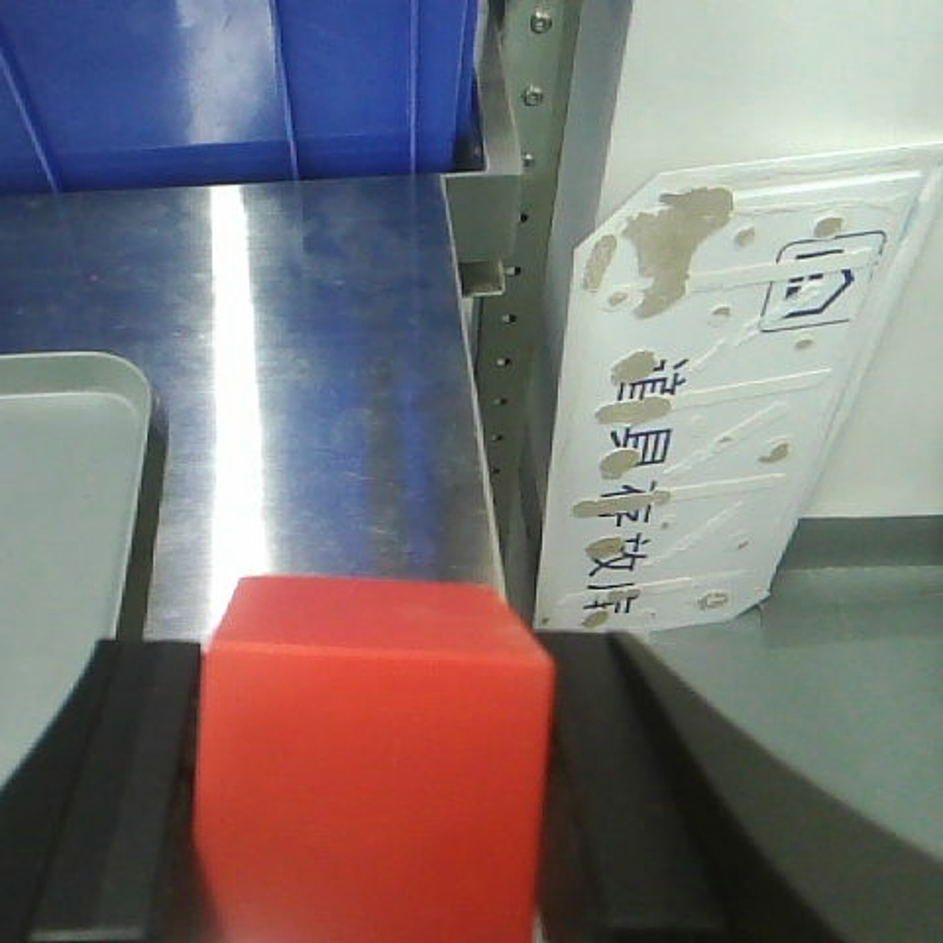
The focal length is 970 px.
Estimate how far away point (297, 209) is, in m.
0.512
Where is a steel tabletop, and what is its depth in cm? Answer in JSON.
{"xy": [303, 334], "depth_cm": 44.6}
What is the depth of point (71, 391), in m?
0.422
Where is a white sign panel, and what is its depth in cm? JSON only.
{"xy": [735, 393], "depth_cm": 95.3}
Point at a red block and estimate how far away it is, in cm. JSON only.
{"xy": [374, 755], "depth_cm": 8.4}
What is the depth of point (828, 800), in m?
0.075
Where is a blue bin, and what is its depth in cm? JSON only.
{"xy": [126, 91], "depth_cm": 49.8}
